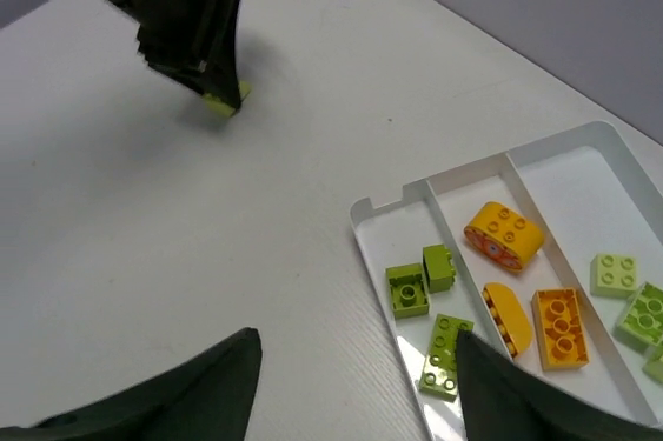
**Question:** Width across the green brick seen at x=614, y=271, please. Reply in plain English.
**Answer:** The green brick seen at x=614, y=271: about 35 millimetres.

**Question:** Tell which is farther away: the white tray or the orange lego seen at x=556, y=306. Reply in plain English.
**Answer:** The white tray is the farther one.

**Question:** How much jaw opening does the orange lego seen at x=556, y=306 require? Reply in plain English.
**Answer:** Somewhere near 36 millimetres.

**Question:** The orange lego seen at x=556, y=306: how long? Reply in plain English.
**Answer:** It comes to about 67 millimetres.

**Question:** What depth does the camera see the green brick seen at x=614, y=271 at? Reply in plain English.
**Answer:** Around 392 millimetres.

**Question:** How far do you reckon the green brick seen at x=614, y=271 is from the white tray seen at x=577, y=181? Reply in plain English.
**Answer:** My estimate is 105 millimetres.

